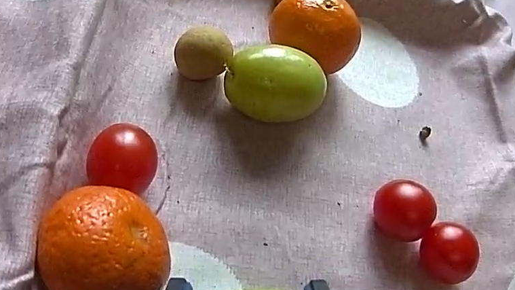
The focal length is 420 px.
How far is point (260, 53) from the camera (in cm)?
16.5
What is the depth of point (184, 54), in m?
0.172
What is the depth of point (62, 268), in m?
0.103
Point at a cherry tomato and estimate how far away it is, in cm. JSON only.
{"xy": [121, 158], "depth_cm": 13.6}
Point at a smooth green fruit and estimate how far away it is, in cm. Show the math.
Location: (272, 81)
Endpoints: (224, 83), (326, 83)
Apparent size = 326 - 224 = 102 px
Physical size ≈ 4.4 cm
Depth = focal length · physical size / apparent size = 420 · 4.4 / 102 = 18.1 cm
